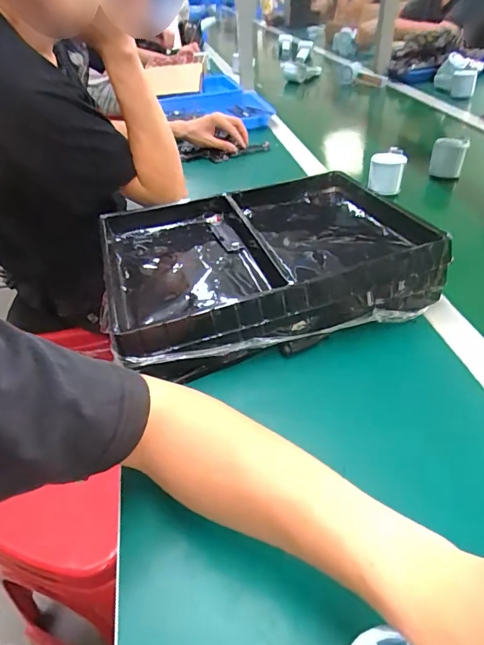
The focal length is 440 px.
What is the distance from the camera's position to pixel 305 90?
1.56 metres

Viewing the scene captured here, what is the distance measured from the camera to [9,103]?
63.8cm

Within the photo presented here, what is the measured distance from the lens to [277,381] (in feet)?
1.59

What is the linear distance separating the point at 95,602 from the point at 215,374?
15.63 inches

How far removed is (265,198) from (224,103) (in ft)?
2.46

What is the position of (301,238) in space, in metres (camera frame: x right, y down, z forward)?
(0.082, -0.115, 0.605)

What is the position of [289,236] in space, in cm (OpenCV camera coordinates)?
(6.6, -11.9, 61.0)

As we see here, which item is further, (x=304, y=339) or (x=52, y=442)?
(x=304, y=339)

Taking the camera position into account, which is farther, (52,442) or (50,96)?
(50,96)

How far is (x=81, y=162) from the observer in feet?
2.26

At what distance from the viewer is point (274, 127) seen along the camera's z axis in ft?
3.78

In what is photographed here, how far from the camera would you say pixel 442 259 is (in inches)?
18.97

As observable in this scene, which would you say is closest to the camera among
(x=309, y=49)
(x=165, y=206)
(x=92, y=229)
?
(x=165, y=206)

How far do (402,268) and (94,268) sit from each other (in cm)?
52.4

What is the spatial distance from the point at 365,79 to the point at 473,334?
1204 mm

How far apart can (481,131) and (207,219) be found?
0.80 m

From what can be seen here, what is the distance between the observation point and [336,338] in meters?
0.49

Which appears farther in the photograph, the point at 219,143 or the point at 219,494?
the point at 219,143

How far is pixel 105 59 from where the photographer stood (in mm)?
646

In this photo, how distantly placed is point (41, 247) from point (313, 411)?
1.809ft

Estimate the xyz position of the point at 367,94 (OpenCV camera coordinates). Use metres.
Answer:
(0.424, -0.768, 1.490)

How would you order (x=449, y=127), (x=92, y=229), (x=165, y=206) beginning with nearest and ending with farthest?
1. (x=165, y=206)
2. (x=92, y=229)
3. (x=449, y=127)

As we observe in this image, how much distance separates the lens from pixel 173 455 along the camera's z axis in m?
0.30
